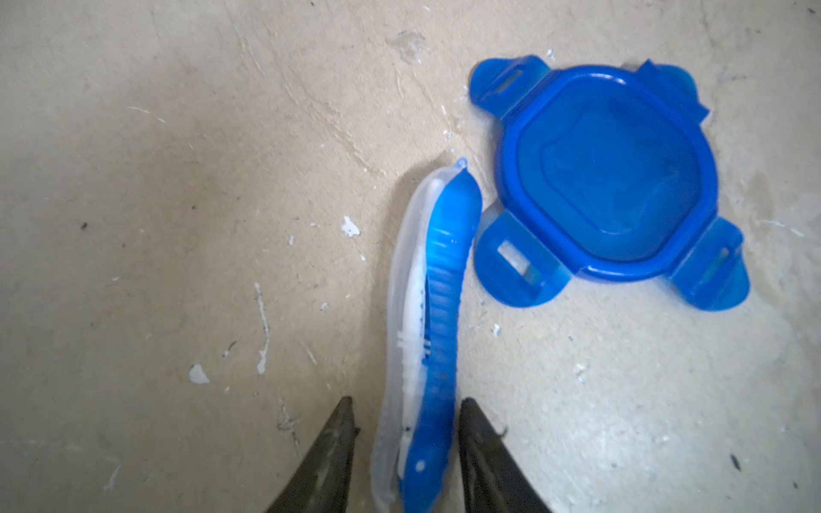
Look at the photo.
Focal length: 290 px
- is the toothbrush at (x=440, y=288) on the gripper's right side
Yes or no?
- yes
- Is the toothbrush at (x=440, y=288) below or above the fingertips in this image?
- In the image, the toothbrush at (x=440, y=288) is above the fingertips.
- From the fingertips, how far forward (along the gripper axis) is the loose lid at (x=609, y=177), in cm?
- Roughly 5.3 centimeters ahead of the tips.
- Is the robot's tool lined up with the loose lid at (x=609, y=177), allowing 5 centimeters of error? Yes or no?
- no
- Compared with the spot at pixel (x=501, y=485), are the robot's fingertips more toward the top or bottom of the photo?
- The robot's fingertips are nearer the top of the photo than the spot at pixel (x=501, y=485).
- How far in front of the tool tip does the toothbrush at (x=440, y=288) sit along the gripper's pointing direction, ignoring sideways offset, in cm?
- Around 1.8 centimeters to go.
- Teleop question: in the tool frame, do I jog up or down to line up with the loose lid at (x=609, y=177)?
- It's up in the gripper's frame.
